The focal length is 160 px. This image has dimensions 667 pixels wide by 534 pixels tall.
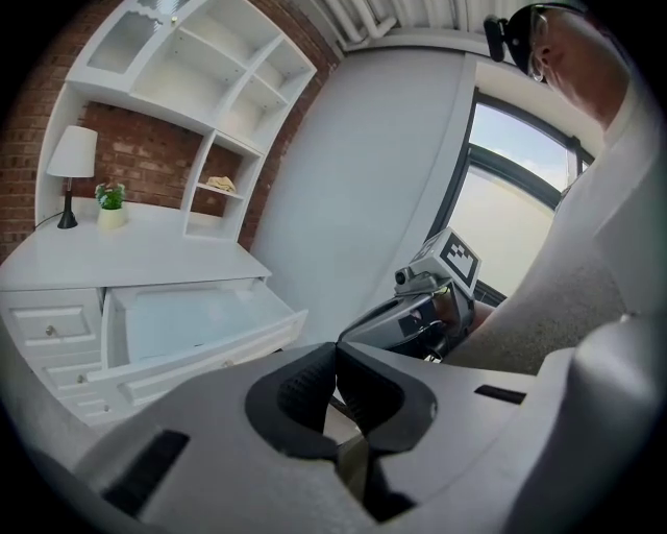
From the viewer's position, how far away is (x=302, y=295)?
1004mm

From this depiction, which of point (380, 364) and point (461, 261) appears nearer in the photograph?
point (380, 364)

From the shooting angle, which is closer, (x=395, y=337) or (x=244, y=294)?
(x=395, y=337)

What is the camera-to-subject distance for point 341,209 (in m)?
0.852

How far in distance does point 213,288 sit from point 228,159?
82.2 cm

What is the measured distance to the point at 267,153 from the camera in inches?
27.42

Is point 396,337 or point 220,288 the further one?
point 220,288

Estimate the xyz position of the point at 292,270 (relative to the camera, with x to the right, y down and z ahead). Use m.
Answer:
(-0.276, 0.030, 1.041)

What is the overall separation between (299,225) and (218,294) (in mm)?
669

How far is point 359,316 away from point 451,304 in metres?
0.719

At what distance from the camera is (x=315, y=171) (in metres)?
0.936

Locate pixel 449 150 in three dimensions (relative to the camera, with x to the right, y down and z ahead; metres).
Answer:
(0.562, -0.559, 0.553)

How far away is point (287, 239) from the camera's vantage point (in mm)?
1056

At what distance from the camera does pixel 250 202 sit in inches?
41.81

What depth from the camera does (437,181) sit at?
597 mm

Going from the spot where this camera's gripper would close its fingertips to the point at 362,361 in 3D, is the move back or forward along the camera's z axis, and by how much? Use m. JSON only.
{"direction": "back", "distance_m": 0.033}

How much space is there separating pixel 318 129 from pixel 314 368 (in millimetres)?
1344

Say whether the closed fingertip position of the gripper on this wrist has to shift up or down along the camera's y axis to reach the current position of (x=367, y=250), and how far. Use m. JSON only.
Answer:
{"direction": "up", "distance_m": 0.132}

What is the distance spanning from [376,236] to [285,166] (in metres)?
0.919

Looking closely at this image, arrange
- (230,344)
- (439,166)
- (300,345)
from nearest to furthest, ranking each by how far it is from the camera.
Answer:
(230,344), (439,166), (300,345)

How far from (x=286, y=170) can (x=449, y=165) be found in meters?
1.071

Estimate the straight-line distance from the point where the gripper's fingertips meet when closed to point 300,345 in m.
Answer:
1.072

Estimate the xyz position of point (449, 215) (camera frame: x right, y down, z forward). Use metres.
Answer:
(0.692, -0.303, 0.786)

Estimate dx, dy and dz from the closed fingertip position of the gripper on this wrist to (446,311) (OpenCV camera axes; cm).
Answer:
(11.6, -0.4, 3.7)

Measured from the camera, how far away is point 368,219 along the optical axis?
0.779 metres

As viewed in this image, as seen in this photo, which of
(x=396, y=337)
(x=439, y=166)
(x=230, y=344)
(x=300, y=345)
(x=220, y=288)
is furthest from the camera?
(x=300, y=345)

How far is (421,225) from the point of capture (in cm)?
64.6
